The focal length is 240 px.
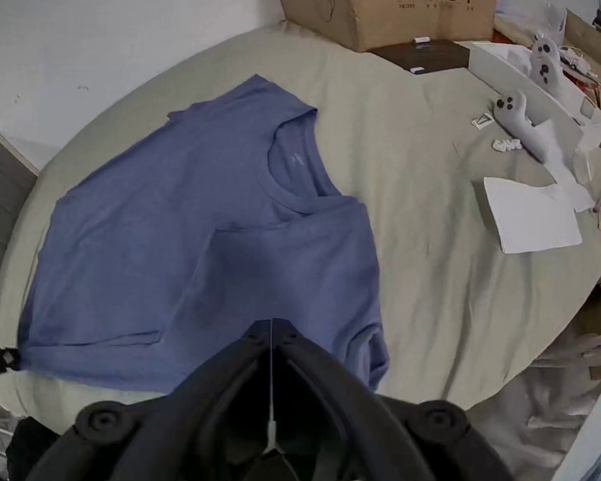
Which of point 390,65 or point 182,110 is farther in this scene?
point 182,110

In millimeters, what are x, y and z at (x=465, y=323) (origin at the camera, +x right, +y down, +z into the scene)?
(145, 73, 173)

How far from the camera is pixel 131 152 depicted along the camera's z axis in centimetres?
39.7

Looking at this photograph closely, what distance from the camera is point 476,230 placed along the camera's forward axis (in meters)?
0.206

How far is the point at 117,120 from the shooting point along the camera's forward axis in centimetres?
56.9

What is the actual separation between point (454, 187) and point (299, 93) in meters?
0.297

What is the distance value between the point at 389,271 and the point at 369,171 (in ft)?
0.391

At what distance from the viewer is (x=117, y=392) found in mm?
188

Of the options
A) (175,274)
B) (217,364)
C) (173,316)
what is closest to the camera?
(217,364)

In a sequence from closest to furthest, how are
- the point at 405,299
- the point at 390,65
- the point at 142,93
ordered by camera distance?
1. the point at 405,299
2. the point at 390,65
3. the point at 142,93

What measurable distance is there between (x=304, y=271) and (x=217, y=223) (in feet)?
0.400

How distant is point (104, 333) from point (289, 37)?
840mm

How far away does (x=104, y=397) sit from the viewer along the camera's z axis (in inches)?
7.35

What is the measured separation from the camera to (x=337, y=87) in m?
0.360

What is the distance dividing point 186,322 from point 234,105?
0.371 m

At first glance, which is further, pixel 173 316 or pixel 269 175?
pixel 269 175

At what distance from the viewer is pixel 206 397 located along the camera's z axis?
5.7 centimetres

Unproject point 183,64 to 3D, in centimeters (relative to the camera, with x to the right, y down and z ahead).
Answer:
(-42.8, -67.2, 67.4)

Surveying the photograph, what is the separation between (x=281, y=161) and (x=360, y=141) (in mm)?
106

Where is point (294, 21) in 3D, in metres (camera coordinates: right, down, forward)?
(0.007, -0.816, 0.654)

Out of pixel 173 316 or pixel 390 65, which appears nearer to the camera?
pixel 173 316

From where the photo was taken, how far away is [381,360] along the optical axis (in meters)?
0.177

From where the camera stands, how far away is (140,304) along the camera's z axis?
23.5 centimetres
